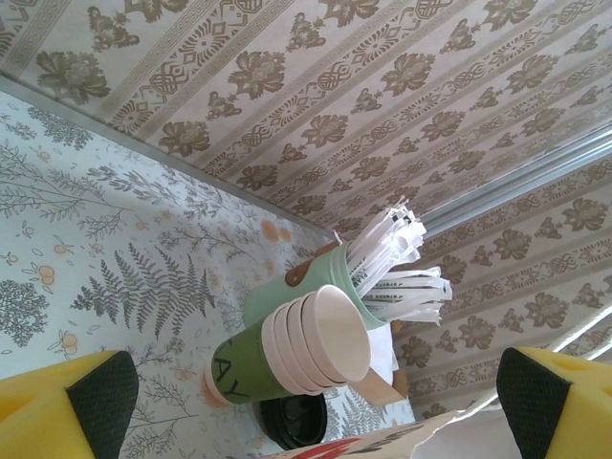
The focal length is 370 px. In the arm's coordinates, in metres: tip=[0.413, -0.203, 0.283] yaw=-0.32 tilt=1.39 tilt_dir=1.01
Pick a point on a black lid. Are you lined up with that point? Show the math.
Black lid: at (294, 420)
Going straight down, the gripper lands: below the picture
Gap right in the picture ≈ 0.269 m
Gap up in the picture ≈ 0.120 m
Picture right, in the arm's axes = (cos(yaw), sin(yaw)) = (cos(-0.32), sin(-0.32)) = (0.949, -0.315)
Picture up, in the arm's axes = (-sin(yaw), cos(yaw)) = (0.315, 0.949)
Move = gap right × picture right + gap up × picture up = 0.269 × (0.949, -0.315) + 0.120 × (0.315, 0.949) = (0.293, 0.029) m
New position = tip + move = (0.413, -0.203) + (0.293, 0.029) = (0.706, -0.174) m
Length of the move = √(0.293² + 0.029²) = 0.294 m
Lined up (within 0.02 m)? 0.294 ≥ 0.02, so no
